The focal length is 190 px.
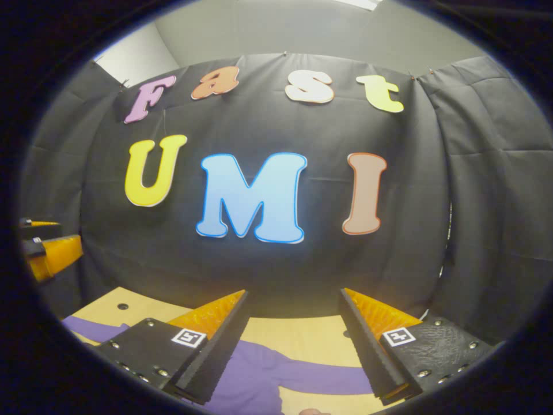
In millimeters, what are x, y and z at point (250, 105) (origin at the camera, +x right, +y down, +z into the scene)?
(-109, -432, 591)

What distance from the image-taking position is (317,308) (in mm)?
572

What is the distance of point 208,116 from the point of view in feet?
1.945

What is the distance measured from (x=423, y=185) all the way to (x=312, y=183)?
17.89 inches

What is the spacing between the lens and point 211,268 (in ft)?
1.808

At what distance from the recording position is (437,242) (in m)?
0.516

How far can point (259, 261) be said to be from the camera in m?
0.550

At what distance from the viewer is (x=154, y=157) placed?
23.10 inches

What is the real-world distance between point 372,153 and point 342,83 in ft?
1.338

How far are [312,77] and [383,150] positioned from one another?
481mm

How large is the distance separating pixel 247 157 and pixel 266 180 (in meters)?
0.110

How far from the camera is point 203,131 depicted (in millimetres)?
586

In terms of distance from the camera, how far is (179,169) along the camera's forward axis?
573mm

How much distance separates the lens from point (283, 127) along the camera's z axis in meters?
0.573

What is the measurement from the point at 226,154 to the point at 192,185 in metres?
0.163

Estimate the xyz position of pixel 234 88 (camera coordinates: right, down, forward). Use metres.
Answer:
(-0.191, -0.564, 0.606)

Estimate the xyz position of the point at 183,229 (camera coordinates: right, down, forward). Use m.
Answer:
(-0.314, 0.081, 0.558)

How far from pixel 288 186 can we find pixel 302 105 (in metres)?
0.366
